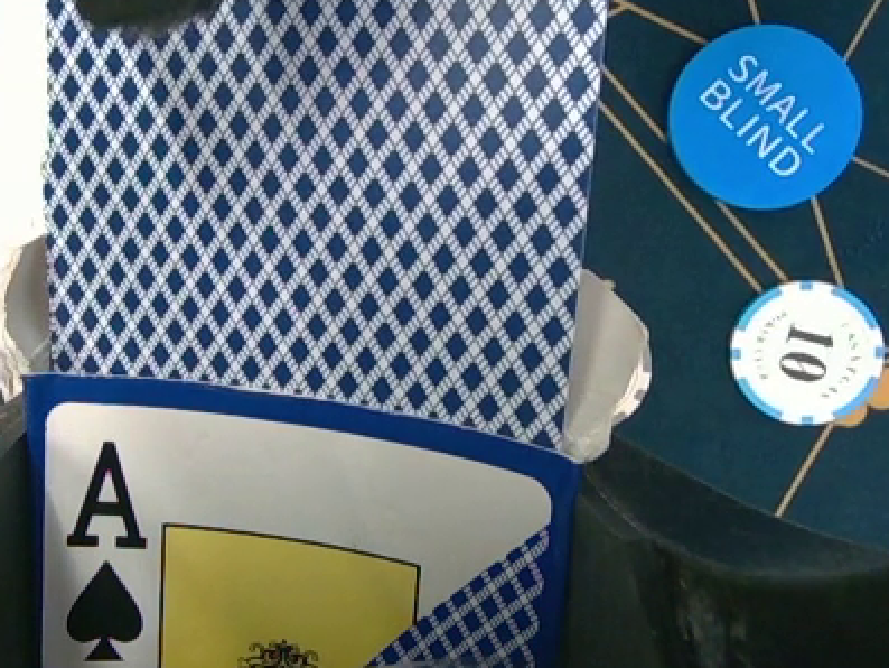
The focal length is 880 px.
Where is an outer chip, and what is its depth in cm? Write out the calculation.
Pixel: (807, 344)
Opposite edges: (731, 353), (883, 353)
Size in the image = 883 − 731 = 152 px
True size ≈ 4.0 cm
Distance from the camera = focal length × true size ÷ size in the image = 880 × 4.0 ÷ 152 = 23.2 cm
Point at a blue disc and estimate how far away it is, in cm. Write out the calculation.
Pixel: (766, 113)
Opposite edges: (670, 117), (861, 117)
Size in the image = 861 − 670 = 191 px
True size ≈ 4.9 cm
Distance from the camera = focal length × true size ÷ size in the image = 880 × 4.9 ÷ 191 = 22.6 cm
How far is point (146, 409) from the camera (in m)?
0.10
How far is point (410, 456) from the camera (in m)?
0.10
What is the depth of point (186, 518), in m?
0.10
